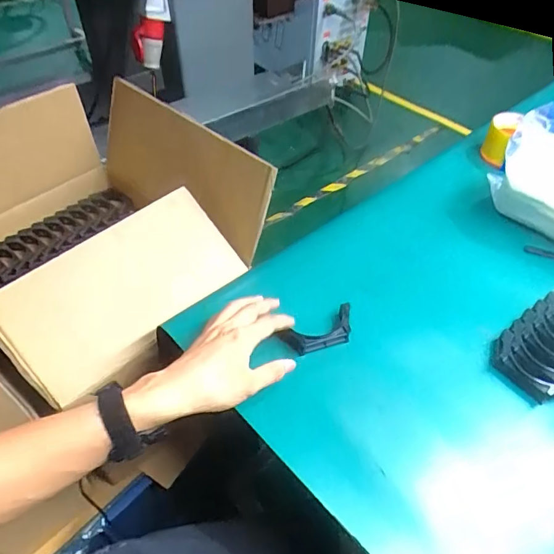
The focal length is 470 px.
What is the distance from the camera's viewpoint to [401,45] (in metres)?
2.259

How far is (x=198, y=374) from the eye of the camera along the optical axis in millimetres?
426

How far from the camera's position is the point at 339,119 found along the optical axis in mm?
2053

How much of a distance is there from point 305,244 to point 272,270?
5.8 cm

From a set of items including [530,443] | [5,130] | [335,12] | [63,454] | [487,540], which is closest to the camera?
[63,454]

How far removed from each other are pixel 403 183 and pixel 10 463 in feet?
2.044

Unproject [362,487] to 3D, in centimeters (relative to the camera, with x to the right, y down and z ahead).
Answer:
(8.1, 19.9, 43.9)

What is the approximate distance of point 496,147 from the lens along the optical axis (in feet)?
2.630

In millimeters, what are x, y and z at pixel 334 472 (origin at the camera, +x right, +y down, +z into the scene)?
(55, 187, 447)

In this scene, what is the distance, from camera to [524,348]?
0.522 metres

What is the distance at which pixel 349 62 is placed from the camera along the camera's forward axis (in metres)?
2.341

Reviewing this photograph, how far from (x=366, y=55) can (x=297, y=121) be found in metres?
1.311

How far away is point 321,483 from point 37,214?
628mm

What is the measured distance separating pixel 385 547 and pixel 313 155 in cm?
172.0

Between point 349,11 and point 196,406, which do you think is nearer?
point 196,406

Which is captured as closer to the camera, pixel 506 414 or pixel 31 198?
pixel 506 414

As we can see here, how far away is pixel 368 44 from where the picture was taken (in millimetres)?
2542

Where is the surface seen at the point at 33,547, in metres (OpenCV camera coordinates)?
(-0.336, 0.373, 0.642)

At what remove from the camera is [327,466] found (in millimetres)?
449

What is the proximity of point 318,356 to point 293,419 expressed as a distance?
3.03 inches

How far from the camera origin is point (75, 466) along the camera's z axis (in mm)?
384

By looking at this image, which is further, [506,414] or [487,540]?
[506,414]

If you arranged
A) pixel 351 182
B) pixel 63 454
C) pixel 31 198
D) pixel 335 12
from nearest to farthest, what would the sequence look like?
pixel 63 454 < pixel 31 198 < pixel 351 182 < pixel 335 12
